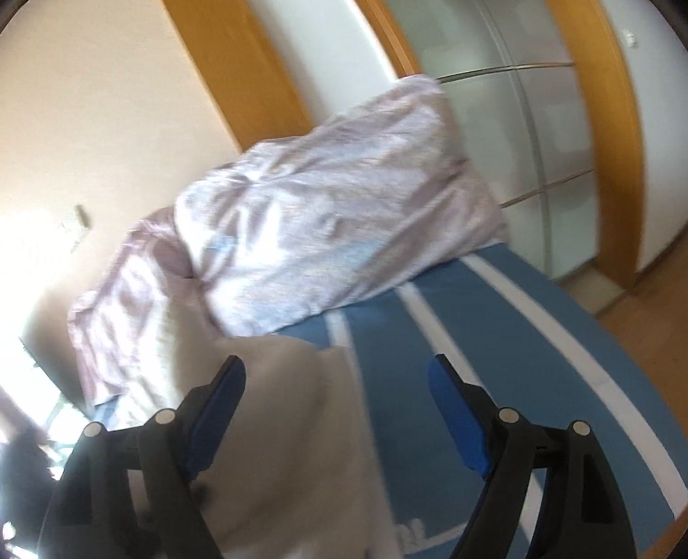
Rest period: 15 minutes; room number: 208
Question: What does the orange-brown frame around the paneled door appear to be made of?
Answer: Wood

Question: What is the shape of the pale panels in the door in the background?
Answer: Roughly rectangular

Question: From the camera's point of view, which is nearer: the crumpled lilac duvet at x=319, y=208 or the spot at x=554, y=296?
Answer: The spot at x=554, y=296.

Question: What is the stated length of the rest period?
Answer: The stated rest period is 15 minutes.

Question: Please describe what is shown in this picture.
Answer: The picture shows a tilted view of a bed with a striped blue sheet, a bunched shiny pale lilac cover and a beige cloth item, with two blue-padded gripper fingers in the foreground and a paneled door behind.

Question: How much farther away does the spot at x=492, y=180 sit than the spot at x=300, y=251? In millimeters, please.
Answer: 440 mm.

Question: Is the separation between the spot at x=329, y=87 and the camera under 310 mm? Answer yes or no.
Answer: No.

